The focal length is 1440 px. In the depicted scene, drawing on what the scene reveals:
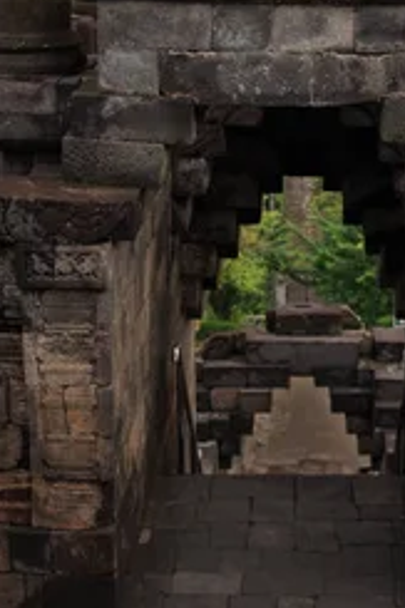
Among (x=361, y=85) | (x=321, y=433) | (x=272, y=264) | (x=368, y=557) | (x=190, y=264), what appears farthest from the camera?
(x=272, y=264)

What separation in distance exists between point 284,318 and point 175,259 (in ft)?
21.4

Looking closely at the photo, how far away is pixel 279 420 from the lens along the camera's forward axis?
1815 centimetres

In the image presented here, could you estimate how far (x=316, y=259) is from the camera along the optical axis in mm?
28013

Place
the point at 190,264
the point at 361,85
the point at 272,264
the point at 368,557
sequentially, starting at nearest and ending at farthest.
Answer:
the point at 361,85, the point at 368,557, the point at 190,264, the point at 272,264

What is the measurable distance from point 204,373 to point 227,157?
4.93 metres

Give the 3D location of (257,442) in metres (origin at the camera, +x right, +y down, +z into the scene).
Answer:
(0.67, 1.69, 17.53)

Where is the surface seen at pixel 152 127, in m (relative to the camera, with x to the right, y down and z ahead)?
(-0.29, -1.02, 8.29)

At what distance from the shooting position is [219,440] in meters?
17.1

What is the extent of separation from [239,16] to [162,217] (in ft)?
10.6

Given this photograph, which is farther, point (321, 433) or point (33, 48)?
point (321, 433)

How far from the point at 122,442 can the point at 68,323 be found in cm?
101

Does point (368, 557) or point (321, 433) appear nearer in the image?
point (368, 557)

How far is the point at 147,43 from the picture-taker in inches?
322

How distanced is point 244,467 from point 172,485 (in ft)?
20.2

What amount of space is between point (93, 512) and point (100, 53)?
2.74 m

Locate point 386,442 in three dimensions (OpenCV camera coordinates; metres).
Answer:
(2.14, 1.62, 16.71)

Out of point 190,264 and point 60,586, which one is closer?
point 60,586

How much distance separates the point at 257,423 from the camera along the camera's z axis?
17.9 metres

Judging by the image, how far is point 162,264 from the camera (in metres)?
11.4

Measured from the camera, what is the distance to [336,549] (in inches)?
385

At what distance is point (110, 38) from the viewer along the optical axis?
820 centimetres

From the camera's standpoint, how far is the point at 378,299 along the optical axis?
27.1m
